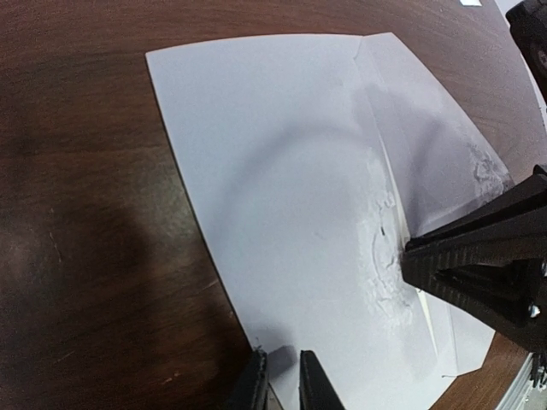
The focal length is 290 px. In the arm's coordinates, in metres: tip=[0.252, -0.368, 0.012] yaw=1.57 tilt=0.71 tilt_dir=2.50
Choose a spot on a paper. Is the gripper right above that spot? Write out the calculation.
Paper: at (284, 124)
Going straight down, the gripper lands at: (277, 358)
Gap right in the image ≈ 0.001 m
Gap up in the image ≈ 0.089 m
Image right, in the arm's axes = (cos(yaw), sin(yaw)) = (cos(1.57), sin(1.57)) = (0.001, 1.000)
Image up, in the arm's axes = (-sin(yaw), cos(yaw)) = (-1.000, 0.001)
Move = gap right × image right + gap up × image up = 0.001 × (0.001, 1.000) + 0.089 × (-1.000, 0.001) = (-0.089, 0.001) m
Target = tip + move = (0.252, -0.368) + (-0.089, 0.001) = (0.163, -0.367) m
Distance to move = √((-0.089)² + 0.001²) = 0.089 m
Lined up (within 0.02 m)? 0.089 ≥ 0.02, so no
